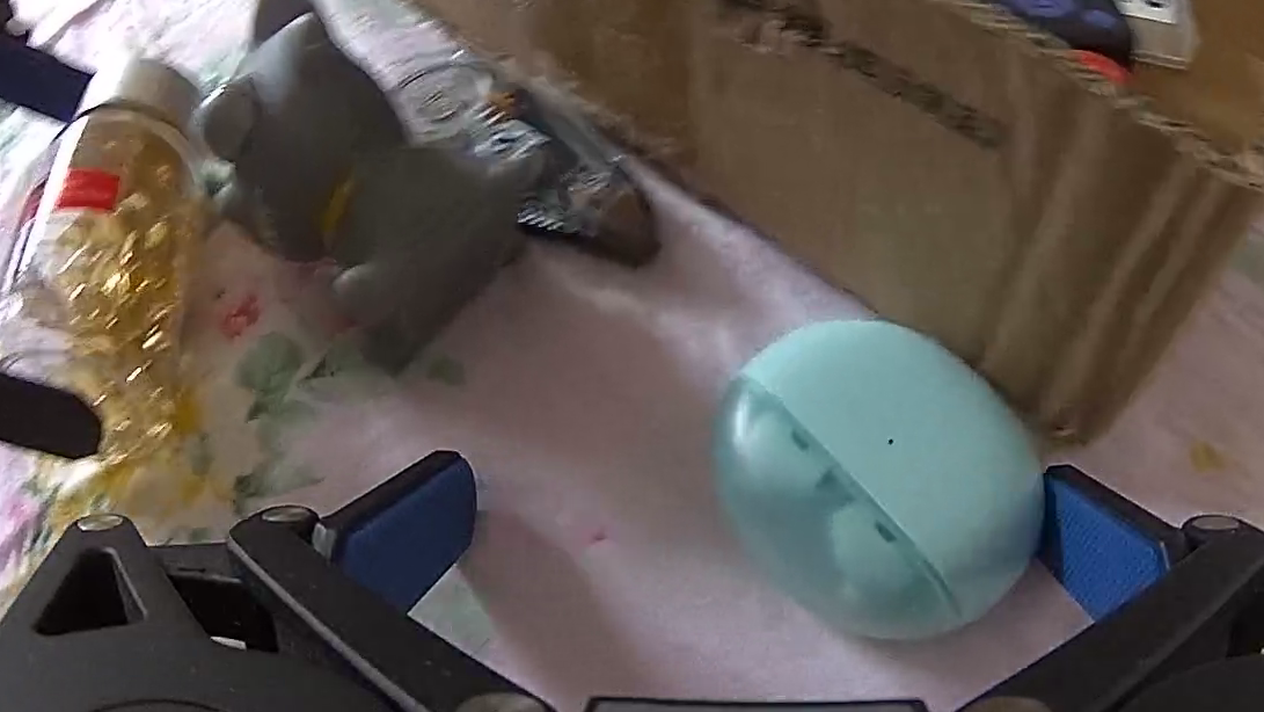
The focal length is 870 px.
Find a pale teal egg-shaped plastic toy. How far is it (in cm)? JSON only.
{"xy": [878, 478], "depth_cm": 13.2}
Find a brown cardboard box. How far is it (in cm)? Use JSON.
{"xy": [1046, 217], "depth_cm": 11.9}
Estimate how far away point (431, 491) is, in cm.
12.1
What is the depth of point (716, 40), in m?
0.147
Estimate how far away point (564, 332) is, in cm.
17.2
